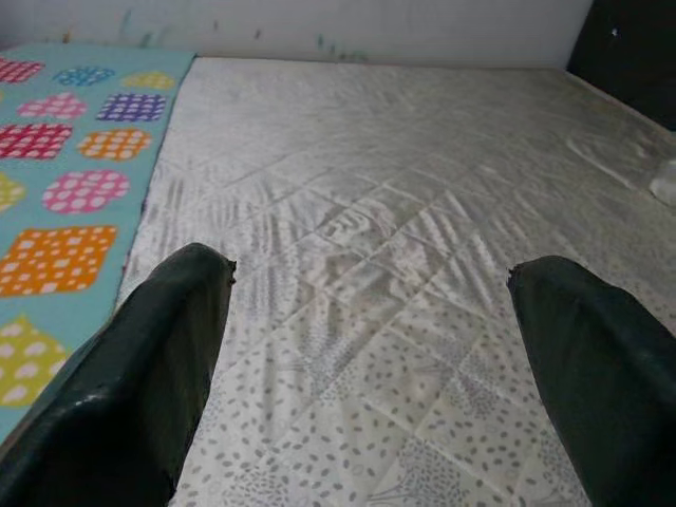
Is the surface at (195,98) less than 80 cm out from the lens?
no

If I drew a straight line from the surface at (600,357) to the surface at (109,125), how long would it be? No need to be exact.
0.94 m

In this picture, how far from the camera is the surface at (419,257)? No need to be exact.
0.61 m

